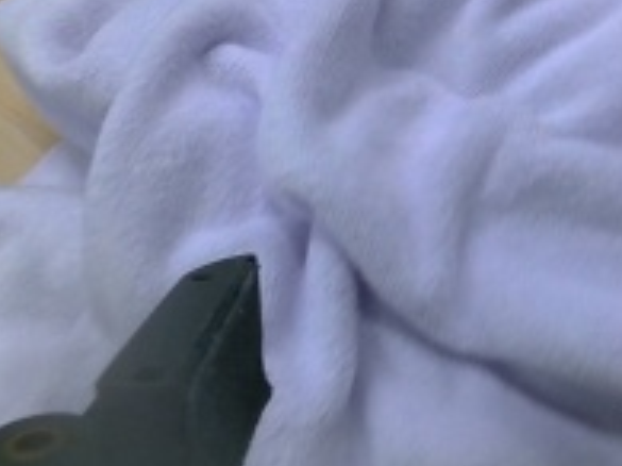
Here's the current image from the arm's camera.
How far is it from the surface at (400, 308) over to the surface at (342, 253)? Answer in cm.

The distance is about 1.9 centimetres.

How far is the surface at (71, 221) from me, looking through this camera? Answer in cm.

That's 21.0 centimetres.

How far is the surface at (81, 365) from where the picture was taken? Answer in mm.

Estimated at 192 millimetres.

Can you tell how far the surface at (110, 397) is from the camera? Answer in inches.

About 2.7 inches from the camera.

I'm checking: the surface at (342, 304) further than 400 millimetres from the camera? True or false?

false

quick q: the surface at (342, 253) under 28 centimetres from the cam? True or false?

true

